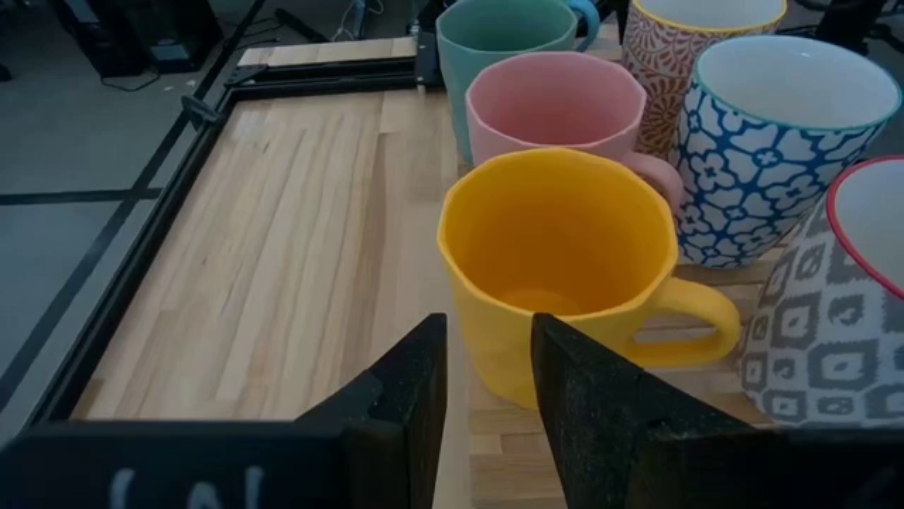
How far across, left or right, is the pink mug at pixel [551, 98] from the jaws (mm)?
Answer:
Right 44 millimetres
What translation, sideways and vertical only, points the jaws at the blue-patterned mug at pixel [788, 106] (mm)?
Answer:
Right 157 millimetres; up 50 millimetres
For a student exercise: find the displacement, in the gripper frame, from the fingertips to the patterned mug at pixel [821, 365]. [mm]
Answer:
Right 126 millimetres; down 39 millimetres; forward 49 millimetres
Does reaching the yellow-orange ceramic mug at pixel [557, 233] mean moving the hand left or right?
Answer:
Right
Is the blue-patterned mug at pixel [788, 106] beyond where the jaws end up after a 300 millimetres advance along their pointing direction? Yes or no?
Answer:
No
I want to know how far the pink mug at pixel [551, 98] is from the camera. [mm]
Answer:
Around 260 millimetres
